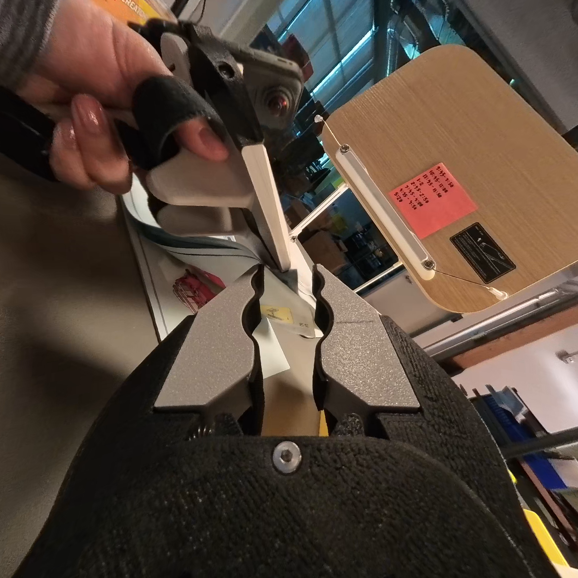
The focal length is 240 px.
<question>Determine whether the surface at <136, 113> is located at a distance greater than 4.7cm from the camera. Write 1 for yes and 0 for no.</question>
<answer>1</answer>
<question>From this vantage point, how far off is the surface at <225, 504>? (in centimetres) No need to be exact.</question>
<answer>around 4cm</answer>
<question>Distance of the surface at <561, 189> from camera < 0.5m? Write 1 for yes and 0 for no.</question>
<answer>1</answer>
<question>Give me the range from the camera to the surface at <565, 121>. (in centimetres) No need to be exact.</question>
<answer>around 189cm</answer>
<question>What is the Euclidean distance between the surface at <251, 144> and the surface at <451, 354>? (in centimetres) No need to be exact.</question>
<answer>around 295cm</answer>
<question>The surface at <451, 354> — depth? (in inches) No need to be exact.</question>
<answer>around 96in</answer>
